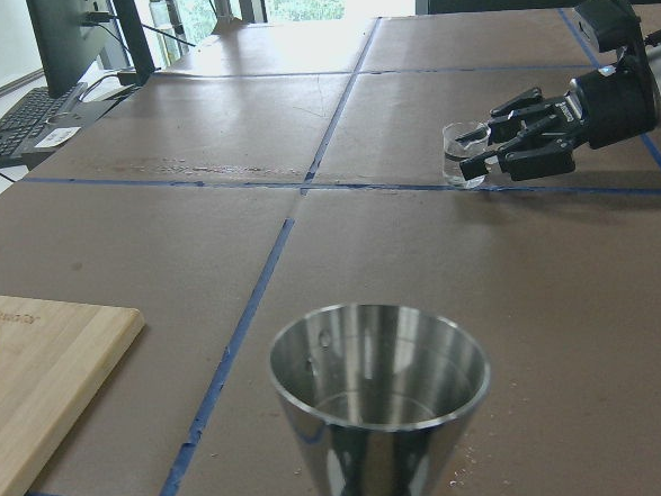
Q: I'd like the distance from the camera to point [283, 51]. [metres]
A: 1.086 metres.
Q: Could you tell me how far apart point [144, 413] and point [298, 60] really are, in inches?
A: 32.2 inches.
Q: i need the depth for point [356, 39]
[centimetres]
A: 110.6 centimetres.
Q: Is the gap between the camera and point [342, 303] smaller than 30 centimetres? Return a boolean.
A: False
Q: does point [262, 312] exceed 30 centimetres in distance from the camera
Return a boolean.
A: True
